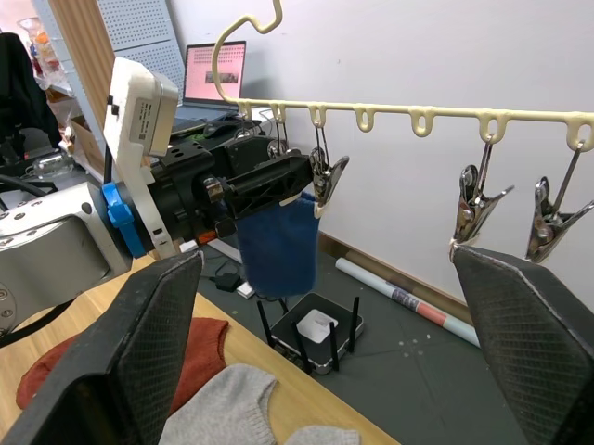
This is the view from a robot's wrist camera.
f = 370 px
**Relative to the camera, is the spot at pixel column 284, row 407 nearer than the spot at pixel column 161, row 287?**
nope

**Camera distance of the spot at pixel column 497, row 296? Measure in inches.**
3.3 inches

**How far are the spot at pixel column 161, row 287 and the spot at pixel column 535, row 382 from each other? Measure in inches.**
3.0 inches

**Taking 9.6 inches as the threshold, is the spot at pixel column 64, row 227 beyond it from the camera?**
nope

**Report the depth value at the spot at pixel column 487, row 324. Measure in inches.**
3.5 inches

**How far does the spot at pixel column 249, row 174 lie from the point of view of this shot? Measure in inches.**
9.1 inches

**I'd like to know the distance between the spot at pixel column 64, row 227 and the spot at pixel column 284, row 407. Measure in inches.**
10.0 inches

**Give the depth of the spot at pixel column 535, row 382 relative to the camera. Measure in inches.**
2.7 inches

